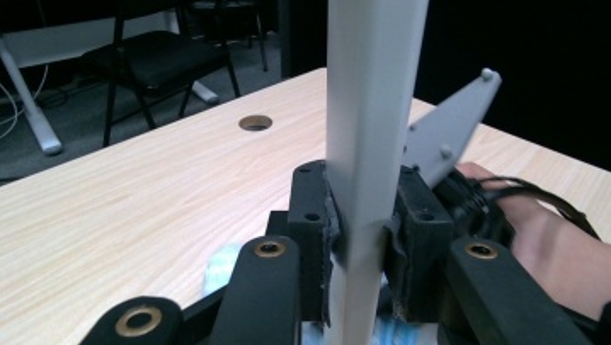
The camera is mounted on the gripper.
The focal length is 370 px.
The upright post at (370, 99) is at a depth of 6.8 centimetres.
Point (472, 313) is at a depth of 6.1 centimetres.
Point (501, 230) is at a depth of 20.2 centimetres.
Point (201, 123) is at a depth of 55.1 centimetres.
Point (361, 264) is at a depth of 8.8 centimetres.
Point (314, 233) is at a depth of 8.1 centimetres.
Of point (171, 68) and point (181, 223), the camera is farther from point (171, 68).
